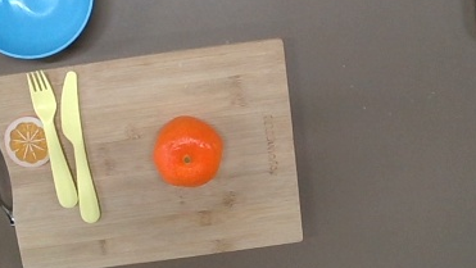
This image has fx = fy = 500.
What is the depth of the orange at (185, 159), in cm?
51.5
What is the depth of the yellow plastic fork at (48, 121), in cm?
56.5
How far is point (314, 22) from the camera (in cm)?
55.4
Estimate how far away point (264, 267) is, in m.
0.59
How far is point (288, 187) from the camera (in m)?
0.56
